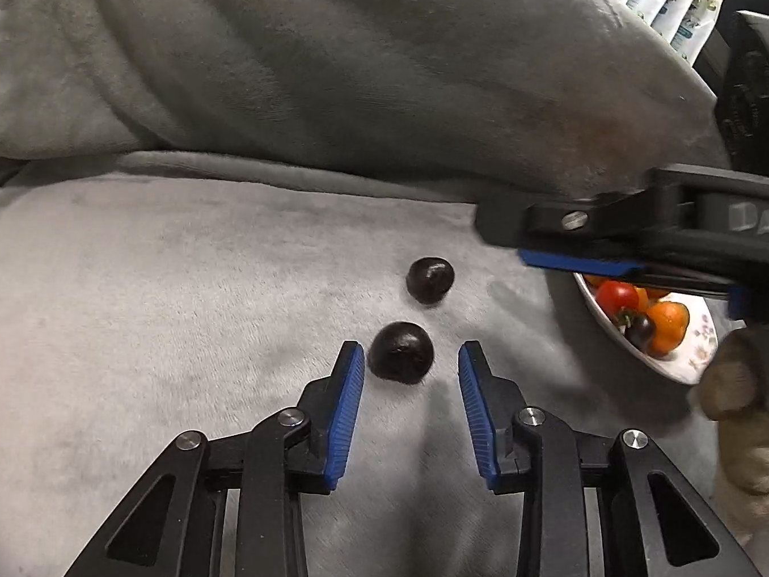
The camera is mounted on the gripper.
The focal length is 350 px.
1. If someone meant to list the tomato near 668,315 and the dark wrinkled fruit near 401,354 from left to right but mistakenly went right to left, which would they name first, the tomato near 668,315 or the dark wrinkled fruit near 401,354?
the tomato
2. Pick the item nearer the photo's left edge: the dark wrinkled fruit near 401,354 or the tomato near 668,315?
the dark wrinkled fruit
